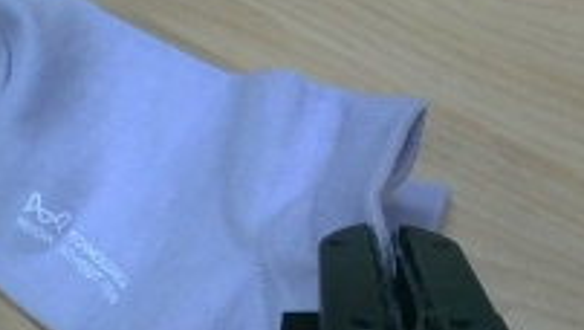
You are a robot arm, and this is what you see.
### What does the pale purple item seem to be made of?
It seems to be made of a soft knitted fabric, perhaps cotton.

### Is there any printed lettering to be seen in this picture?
Yes, there is.

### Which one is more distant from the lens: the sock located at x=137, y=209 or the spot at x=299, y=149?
the sock located at x=137, y=209

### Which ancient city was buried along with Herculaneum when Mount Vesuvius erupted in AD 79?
The Roman city of Pompeii was buried in that eruption.

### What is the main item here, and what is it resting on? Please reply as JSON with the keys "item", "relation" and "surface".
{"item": "sock", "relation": "on", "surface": "wood-grain surface"}

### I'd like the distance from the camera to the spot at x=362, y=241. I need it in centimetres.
9.7 cm

